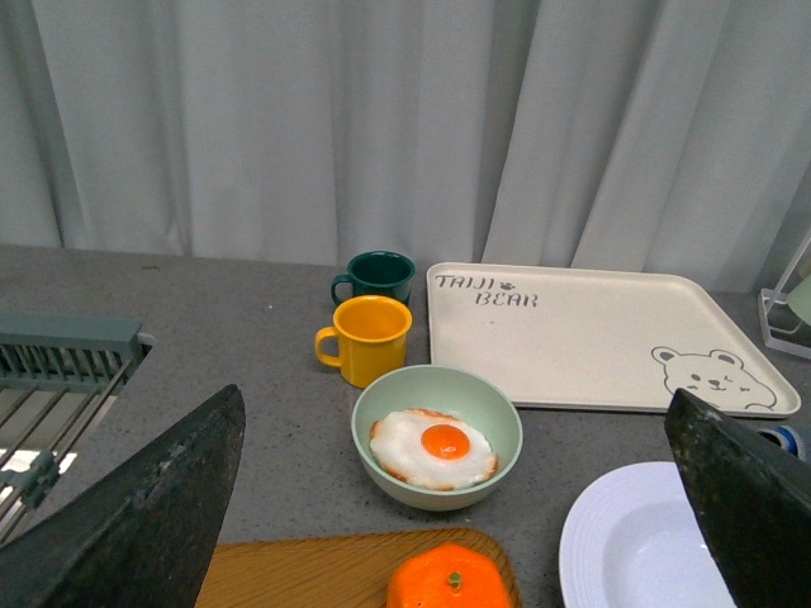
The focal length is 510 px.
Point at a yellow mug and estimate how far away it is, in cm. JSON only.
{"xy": [370, 328], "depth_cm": 52.8}
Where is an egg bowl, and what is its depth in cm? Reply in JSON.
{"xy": [451, 392], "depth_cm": 45.9}
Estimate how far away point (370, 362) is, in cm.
48.8
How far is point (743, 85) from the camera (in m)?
0.570
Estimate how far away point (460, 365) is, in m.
0.550
